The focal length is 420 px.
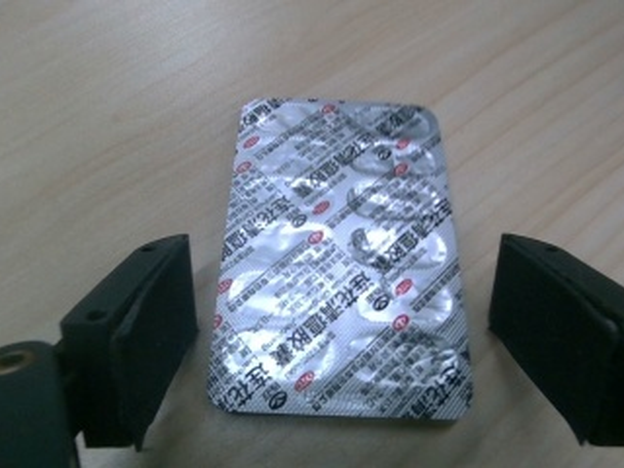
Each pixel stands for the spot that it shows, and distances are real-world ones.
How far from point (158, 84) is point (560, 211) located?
139mm

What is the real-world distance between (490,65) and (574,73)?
0.030 m

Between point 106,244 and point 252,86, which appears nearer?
point 106,244

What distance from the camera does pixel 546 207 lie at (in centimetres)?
13.0

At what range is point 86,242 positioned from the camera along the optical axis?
121mm

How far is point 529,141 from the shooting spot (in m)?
0.141

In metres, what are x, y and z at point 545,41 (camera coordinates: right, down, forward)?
(0.088, -0.073, 0.161)

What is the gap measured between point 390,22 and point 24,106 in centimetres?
13.7

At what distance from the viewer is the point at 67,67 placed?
151 mm

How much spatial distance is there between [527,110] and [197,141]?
0.369ft

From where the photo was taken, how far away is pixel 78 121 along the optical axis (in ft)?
0.461

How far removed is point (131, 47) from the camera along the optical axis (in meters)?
0.156

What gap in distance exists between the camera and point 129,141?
137 mm

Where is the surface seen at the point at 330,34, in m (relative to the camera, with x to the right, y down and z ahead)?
(0.007, -0.076, 0.161)

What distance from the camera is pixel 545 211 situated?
0.129 meters

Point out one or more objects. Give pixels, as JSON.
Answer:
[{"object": "silver blister pack", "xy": [342, 258]}]

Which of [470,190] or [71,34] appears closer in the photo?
[470,190]
